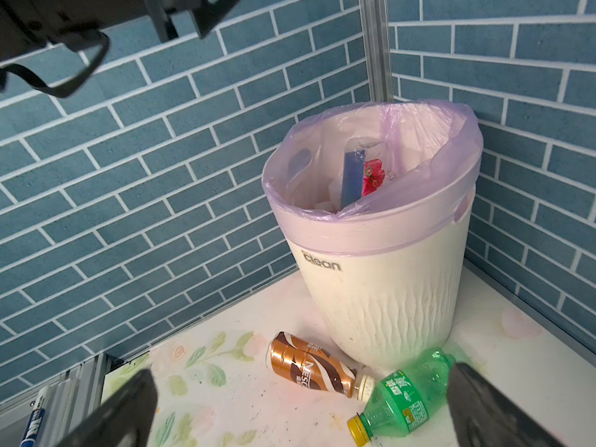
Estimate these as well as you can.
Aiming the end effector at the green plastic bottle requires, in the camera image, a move down.
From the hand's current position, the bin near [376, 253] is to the right.
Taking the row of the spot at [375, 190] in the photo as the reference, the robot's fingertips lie below it.
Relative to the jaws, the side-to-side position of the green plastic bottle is 142 millimetres right.
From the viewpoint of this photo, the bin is 301 millimetres away.
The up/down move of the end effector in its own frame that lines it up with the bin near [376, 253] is 83 millimetres down.
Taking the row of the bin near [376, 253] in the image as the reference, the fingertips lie below it.
